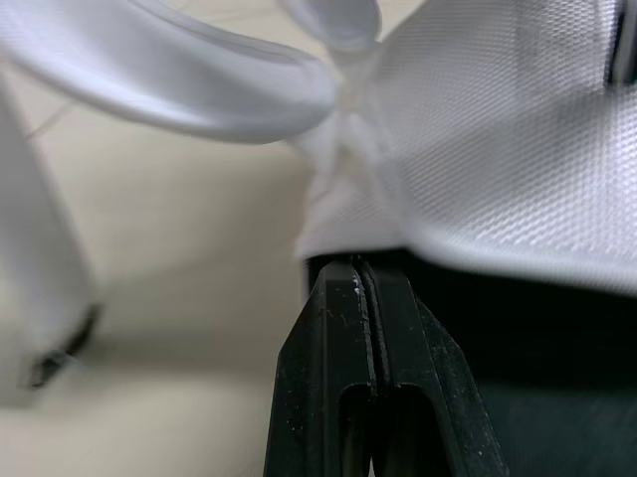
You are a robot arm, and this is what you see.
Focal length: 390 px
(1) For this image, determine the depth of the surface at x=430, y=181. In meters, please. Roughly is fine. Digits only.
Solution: 0.08
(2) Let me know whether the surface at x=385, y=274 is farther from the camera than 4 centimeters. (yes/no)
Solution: yes
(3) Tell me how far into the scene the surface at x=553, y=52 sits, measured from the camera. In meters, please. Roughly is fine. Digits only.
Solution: 0.07
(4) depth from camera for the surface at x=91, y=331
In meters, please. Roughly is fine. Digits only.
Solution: 0.13
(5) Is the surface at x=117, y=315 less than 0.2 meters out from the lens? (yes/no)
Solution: yes
